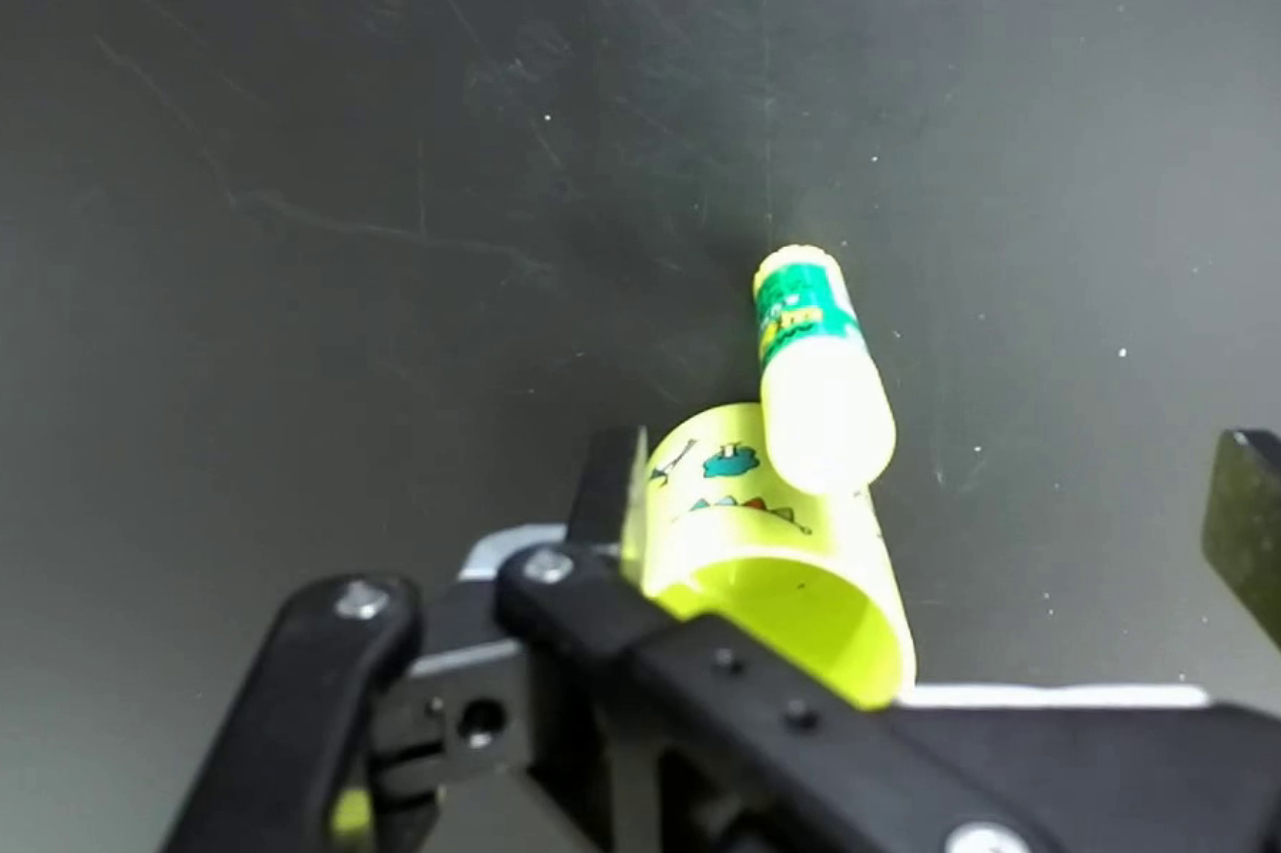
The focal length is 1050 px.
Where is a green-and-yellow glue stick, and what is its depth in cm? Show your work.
Position in the image: (822, 381)
Endpoints: (760, 378), (874, 360)
Span in the image = √((874 − 760)² + (378 − 360)²) = 115 px
Real span ≈ 2.9 cm
Distance = focal length × real span / span in the image = 1050 × 2.9 / 115 = 26.5 cm
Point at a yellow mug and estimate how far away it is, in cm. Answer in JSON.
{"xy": [741, 502], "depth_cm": 29.5}
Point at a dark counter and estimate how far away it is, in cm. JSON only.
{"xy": [1104, 187], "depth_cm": 33.7}
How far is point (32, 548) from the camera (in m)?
0.385
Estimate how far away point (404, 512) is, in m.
0.380
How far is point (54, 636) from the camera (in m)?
0.399
